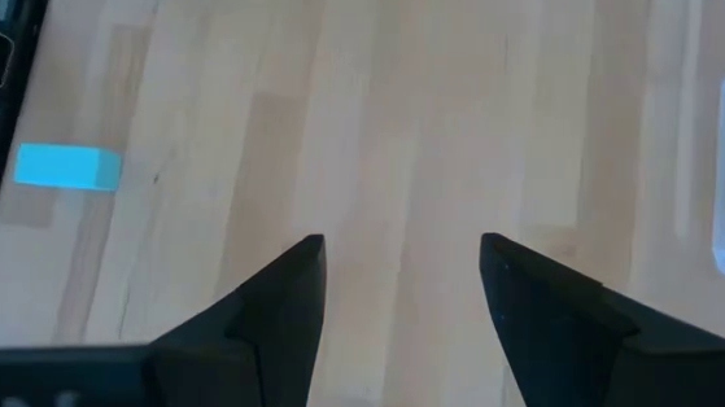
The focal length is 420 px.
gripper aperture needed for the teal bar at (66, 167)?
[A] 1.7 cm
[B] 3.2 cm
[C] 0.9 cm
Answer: B
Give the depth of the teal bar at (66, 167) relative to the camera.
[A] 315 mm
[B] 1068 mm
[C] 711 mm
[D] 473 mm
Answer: A
